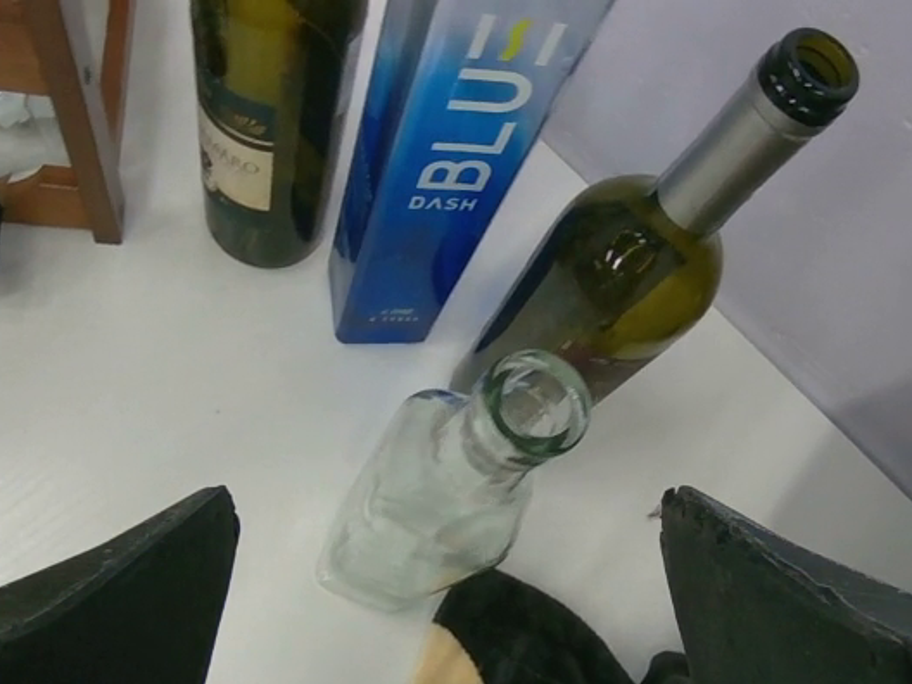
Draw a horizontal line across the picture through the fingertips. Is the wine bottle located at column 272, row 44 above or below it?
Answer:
above
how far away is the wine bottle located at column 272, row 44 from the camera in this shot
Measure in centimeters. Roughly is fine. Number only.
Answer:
31
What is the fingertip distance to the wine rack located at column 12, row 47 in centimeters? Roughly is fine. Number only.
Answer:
30
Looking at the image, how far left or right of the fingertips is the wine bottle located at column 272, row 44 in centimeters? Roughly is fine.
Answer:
7 to the left
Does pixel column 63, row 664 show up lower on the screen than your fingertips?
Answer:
yes
